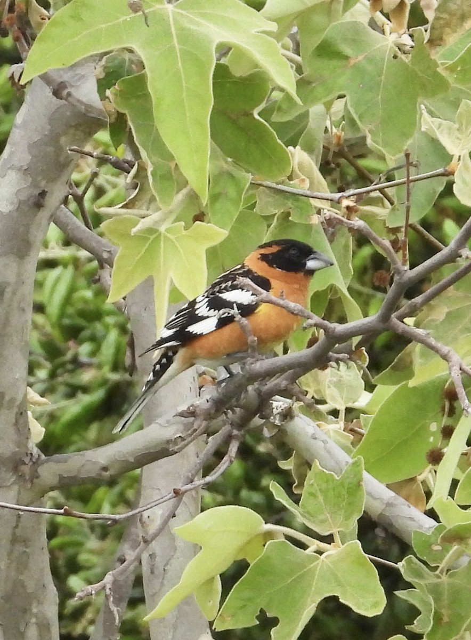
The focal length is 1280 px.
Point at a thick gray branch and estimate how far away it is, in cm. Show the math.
Position in the image: (112, 456)
Edges: (35, 483), (189, 425)
Span in pixels = sqrt((189 - 35)^2 + (483 - 425)^2) = 165 px
Real span ≈ 10.3 cm
Distance = focal length * real span / span in pixels = 1280 * 10.3 / 165 = 79.9 cm
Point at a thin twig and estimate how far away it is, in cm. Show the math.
Position in the image: (352, 192)
Edges: (252, 182), (452, 175)
Span in pixels = sqrt((452 - 252)^2 + (182 - 175)^2) = 200 px
Real span ≈ 10.8 cm
Distance = focal length * real span / span in pixels = 1280 * 10.8 / 200 = 69.1 cm
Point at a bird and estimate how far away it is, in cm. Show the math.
Position in the image: (220, 323)
Edges: (113, 431), (314, 250)
Span in pixels = sqrt((314 - 113)^2 + (431 - 250)^2) = 270 px
Real span ≈ 20.1 cm
Distance = focal length * real span / span in pixels = 1280 * 20.1 / 270 = 95.3 cm
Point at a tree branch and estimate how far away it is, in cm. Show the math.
Position in the image: (373, 487)
Edges: (286, 422), (429, 532)
Span in pixels = sqrt((429 - 286)^2 + (532 - 422)^2) = 180 px
Real span ≈ 12.2 cm
Distance = focal length * real span / span in pixels = 1280 * 12.2 / 180 = 86.8 cm
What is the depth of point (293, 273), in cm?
100.7
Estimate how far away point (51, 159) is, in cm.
81.8
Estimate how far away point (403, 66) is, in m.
0.707
